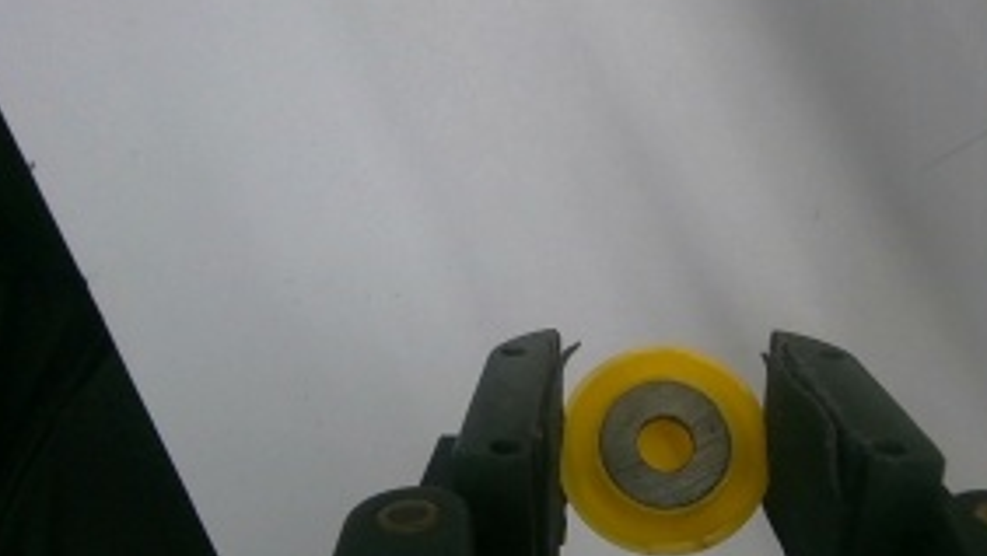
How far should the jaws open to grab the yellow disc? I need it in millimetres. No need to be exact. Return JSON.
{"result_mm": 23}
